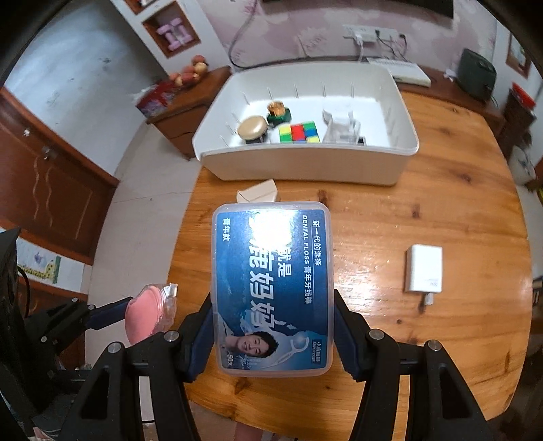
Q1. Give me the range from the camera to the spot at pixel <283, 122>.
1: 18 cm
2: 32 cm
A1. 2

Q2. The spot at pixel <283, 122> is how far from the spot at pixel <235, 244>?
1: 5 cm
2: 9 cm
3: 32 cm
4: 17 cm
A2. 3

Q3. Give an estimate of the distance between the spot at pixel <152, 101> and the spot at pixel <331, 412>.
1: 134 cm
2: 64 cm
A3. 1

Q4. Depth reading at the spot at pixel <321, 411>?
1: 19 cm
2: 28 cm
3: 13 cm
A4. 1

